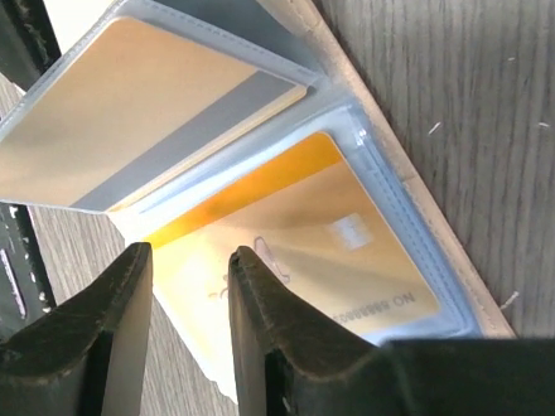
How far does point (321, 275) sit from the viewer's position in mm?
152

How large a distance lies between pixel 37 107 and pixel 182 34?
0.037 m

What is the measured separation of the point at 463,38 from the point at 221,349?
12.1 centimetres

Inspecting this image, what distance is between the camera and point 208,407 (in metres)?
0.220

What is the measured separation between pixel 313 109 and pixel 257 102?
0.014 m

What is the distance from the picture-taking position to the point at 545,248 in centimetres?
13.5

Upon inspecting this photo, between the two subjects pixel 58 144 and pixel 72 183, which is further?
pixel 72 183

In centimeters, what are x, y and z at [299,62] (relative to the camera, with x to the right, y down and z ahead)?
(0.5, -3.5, 13.3)

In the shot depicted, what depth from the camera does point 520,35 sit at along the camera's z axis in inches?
4.59

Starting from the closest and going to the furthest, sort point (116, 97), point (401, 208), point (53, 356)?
point (53, 356) < point (116, 97) < point (401, 208)

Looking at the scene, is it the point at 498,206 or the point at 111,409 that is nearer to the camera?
the point at 111,409

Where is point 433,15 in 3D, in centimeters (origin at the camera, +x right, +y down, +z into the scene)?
(3.3, -4.1, 12.1)

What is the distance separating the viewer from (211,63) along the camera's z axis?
0.110 meters

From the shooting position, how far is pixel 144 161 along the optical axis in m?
0.148

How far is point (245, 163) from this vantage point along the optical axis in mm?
149

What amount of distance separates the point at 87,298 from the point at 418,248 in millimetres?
79

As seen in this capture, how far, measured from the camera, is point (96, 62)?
101mm

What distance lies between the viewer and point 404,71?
5.07 inches

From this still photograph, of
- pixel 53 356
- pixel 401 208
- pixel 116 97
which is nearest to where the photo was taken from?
pixel 53 356

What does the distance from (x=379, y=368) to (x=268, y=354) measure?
0.038 m

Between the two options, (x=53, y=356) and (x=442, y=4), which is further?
(x=442, y=4)

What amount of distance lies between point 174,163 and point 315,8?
5.6 centimetres

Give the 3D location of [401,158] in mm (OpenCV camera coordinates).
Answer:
(29, -12, 136)
